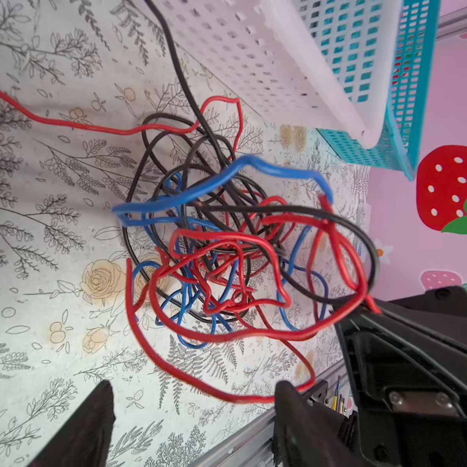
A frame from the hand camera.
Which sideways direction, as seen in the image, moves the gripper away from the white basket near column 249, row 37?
left
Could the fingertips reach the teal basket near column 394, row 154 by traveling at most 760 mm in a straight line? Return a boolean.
true
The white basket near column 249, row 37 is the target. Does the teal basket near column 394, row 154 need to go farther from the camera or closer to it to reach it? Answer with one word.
closer
